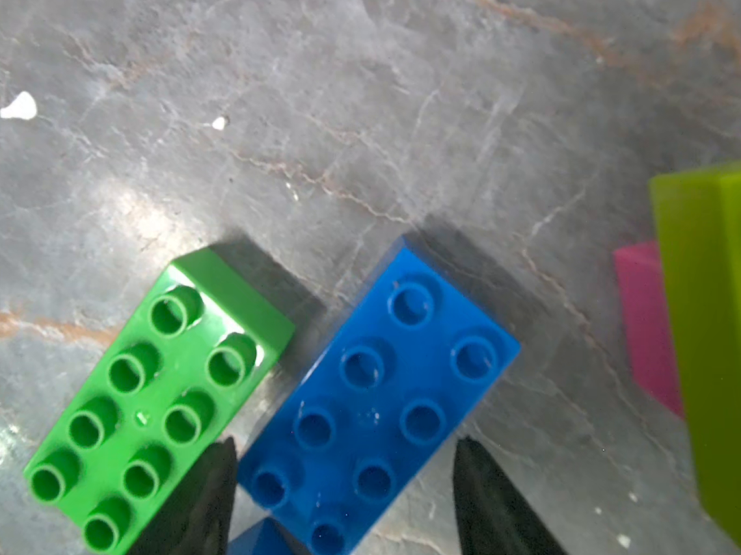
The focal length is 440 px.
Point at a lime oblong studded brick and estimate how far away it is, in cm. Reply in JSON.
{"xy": [199, 343], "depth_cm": 9.9}
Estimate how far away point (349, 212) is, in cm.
11.1
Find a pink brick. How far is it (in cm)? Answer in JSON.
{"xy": [637, 259], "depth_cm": 9.6}
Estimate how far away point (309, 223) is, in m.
0.112
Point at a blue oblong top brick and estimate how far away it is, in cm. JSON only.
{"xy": [407, 365], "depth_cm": 8.9}
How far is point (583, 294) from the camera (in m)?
0.107
